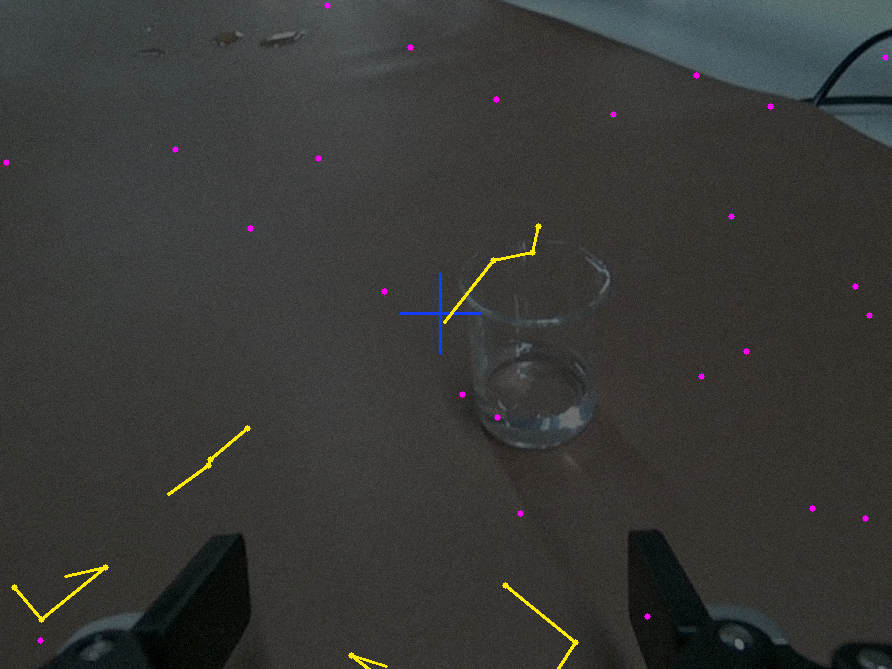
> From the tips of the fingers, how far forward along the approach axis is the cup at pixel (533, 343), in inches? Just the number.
2.4
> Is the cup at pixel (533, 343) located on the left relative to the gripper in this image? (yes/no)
No
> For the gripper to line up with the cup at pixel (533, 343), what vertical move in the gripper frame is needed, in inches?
up: 1.6
